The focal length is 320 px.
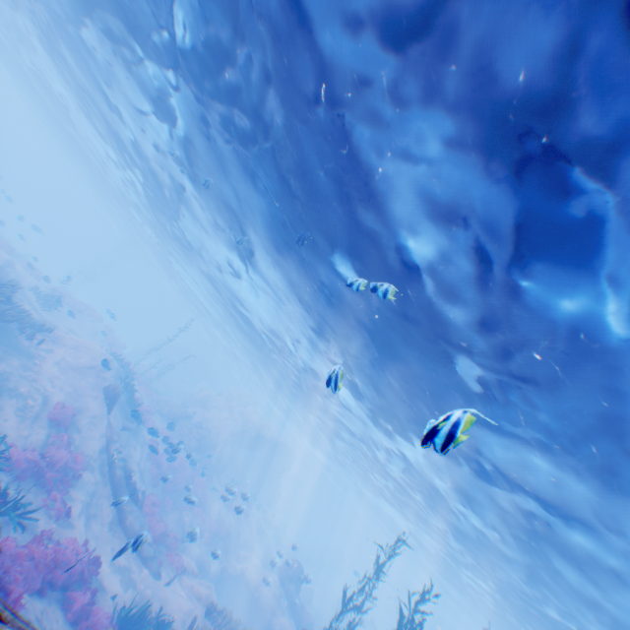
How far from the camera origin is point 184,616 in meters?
13.2

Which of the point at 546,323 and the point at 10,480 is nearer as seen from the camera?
the point at 546,323

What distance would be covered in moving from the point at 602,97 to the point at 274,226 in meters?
11.0

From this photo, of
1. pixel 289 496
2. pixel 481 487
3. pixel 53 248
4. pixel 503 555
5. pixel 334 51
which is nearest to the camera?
pixel 334 51

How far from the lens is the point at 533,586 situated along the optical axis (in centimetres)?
1772

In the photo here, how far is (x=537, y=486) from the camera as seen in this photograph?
11.3 meters

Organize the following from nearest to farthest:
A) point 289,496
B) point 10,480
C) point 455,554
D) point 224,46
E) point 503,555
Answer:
1. point 224,46
2. point 10,480
3. point 503,555
4. point 455,554
5. point 289,496

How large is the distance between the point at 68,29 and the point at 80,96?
25.6 ft

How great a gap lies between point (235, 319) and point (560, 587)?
2930 cm

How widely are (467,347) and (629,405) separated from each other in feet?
11.8

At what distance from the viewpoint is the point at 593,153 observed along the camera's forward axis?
475cm

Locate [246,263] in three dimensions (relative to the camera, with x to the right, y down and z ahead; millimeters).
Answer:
(-4191, -3166, 19297)

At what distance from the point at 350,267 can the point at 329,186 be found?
296 cm

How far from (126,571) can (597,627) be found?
2148 cm

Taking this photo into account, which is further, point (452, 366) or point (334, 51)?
point (452, 366)

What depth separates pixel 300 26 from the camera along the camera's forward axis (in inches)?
274

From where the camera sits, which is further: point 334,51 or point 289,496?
point 289,496

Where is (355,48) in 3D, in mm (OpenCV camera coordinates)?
(827, -5392, 6379)

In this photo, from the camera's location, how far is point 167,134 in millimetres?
15914

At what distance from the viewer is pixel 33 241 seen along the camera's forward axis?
57438 mm

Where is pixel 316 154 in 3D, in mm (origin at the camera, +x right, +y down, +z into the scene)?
(42, -4626, 9055)

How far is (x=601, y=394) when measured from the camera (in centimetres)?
715

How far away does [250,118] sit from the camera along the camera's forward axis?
10258 mm
